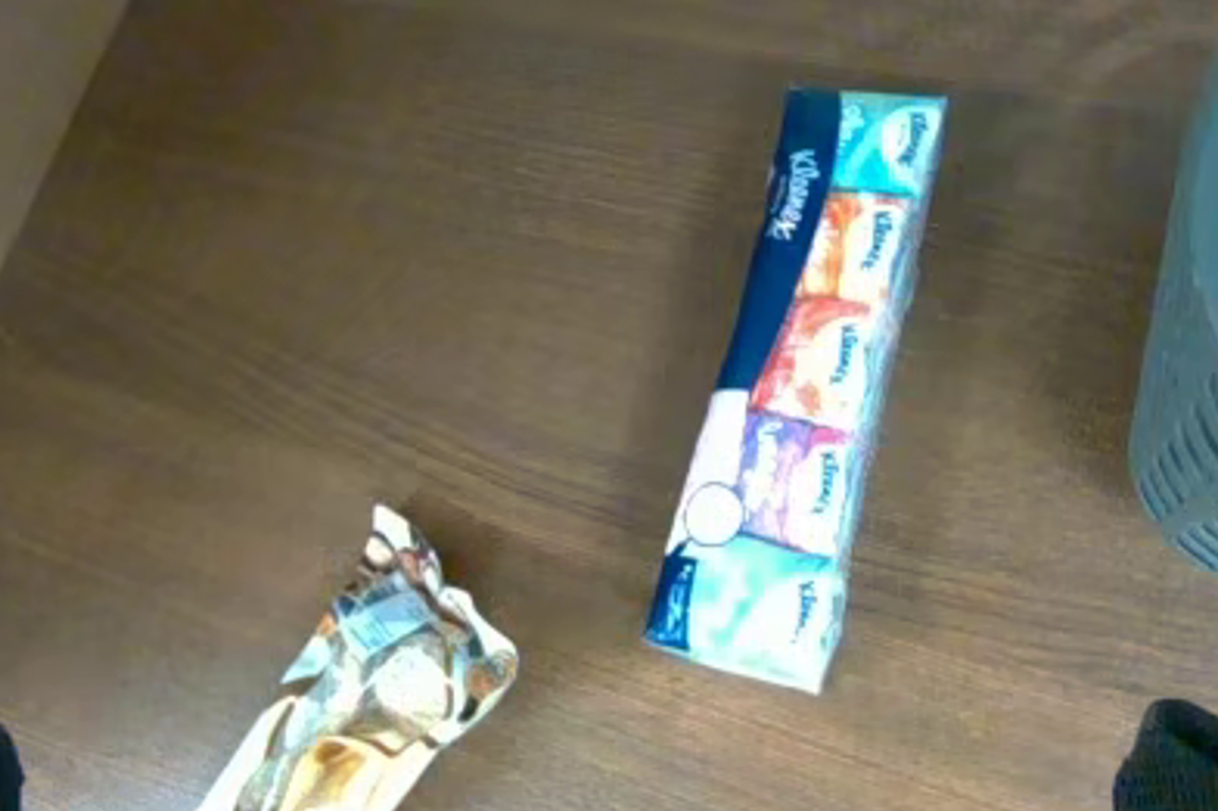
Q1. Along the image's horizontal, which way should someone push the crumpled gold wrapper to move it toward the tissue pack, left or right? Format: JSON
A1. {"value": "right"}

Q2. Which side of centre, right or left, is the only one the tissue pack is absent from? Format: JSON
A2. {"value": "left"}

